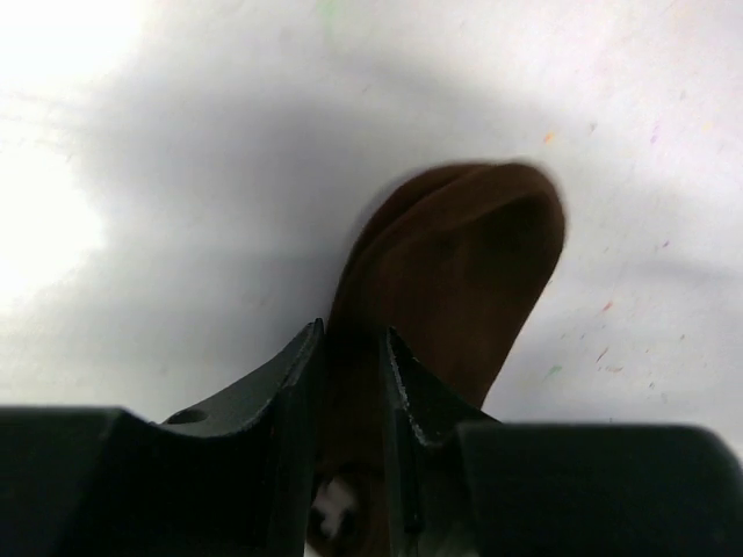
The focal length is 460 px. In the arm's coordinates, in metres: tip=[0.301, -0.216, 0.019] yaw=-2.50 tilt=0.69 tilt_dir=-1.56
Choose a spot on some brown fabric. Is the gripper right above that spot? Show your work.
Brown fabric: pixel (449, 266)
Spot straight below the gripper: (341, 325)
Offset right in the picture ≈ 0.043 m
Offset up in the picture ≈ 0.017 m
Picture right, in the arm's axes = (cos(yaw), sin(yaw)) = (cos(-2.50), sin(-2.50)) = (-0.801, -0.598)
Picture up, in the arm's axes = (-sin(yaw), cos(yaw)) = (0.598, -0.801)
Move = offset right * picture right + offset up * picture up = 0.043 * (-0.801, -0.598) + 0.017 * (0.598, -0.801) = (-0.024, -0.039) m
New position = tip + move = (0.301, -0.216) + (-0.024, -0.039) = (0.277, -0.255) m
Length of the move = sqrt((-0.024)^2 + (-0.039)^2) = 0.046 m
Lined up (within 0.02 m)? 0.046 >= 0.02, so no
